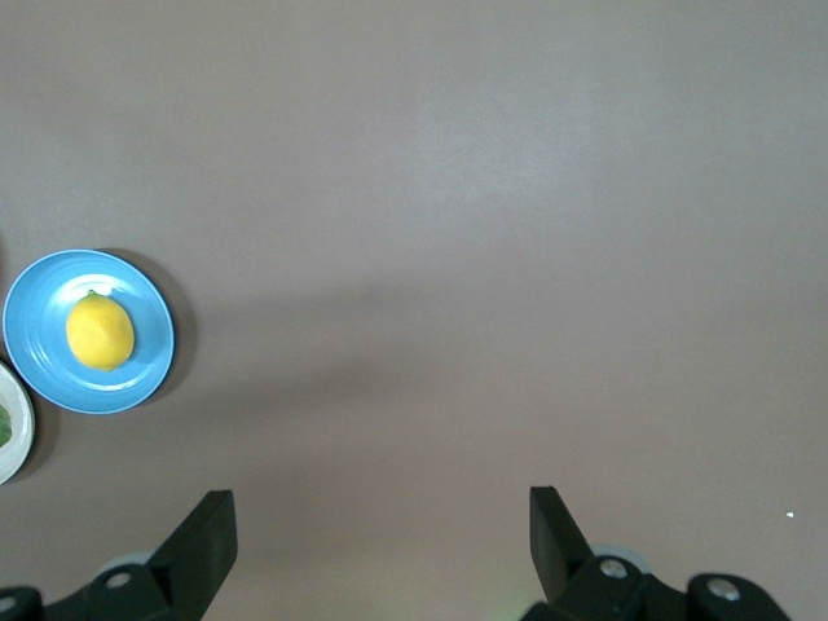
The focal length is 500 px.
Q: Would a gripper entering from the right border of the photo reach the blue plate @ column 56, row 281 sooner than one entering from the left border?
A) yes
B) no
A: B
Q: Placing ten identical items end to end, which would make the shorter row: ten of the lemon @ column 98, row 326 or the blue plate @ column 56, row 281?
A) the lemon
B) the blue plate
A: A
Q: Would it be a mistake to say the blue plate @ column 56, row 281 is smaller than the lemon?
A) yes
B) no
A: A
